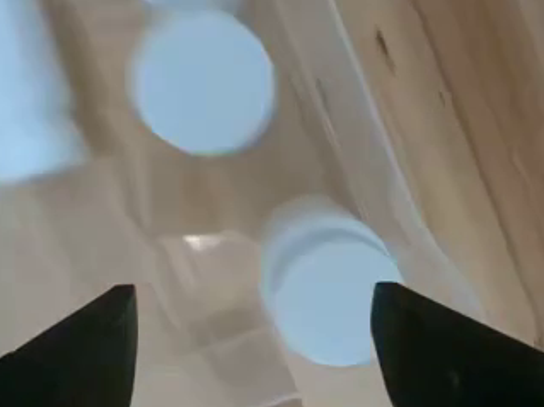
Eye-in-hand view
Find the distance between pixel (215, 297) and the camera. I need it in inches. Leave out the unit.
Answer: 8.9
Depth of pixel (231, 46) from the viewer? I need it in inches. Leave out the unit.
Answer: 5.5
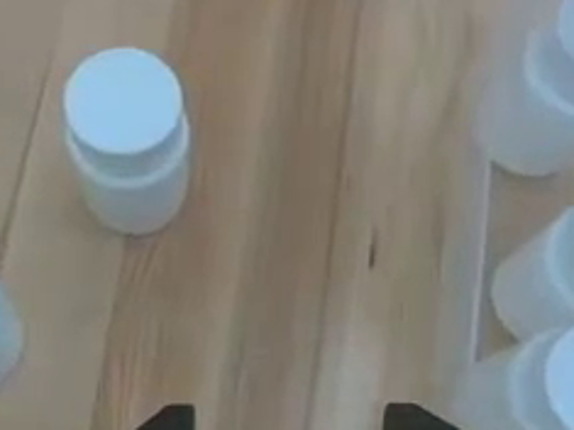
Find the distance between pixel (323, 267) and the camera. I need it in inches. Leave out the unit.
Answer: 12.0
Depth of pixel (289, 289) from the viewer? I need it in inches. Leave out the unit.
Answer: 11.8
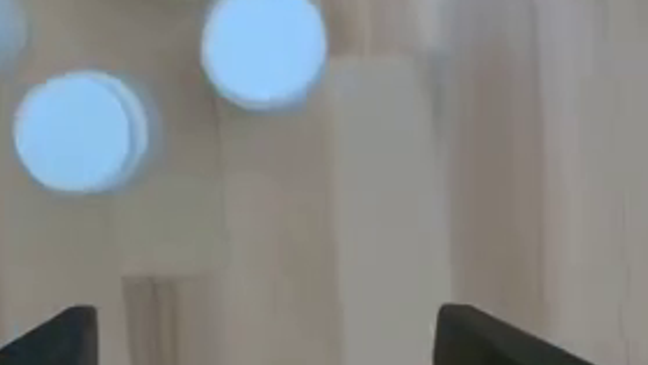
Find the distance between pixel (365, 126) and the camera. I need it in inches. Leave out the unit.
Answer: 11.8
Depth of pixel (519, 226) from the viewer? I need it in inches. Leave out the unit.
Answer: 12.2
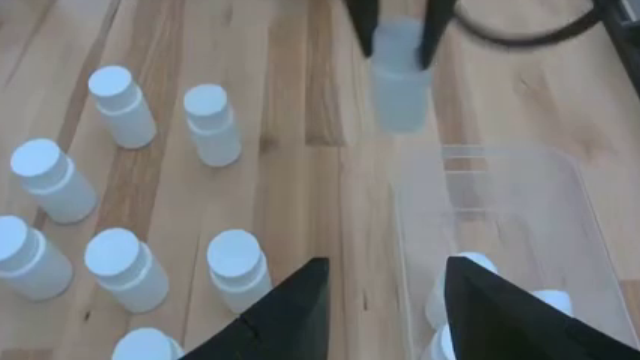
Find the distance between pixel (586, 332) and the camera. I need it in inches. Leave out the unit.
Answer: 2.6
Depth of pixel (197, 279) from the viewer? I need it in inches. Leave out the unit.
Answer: 15.6
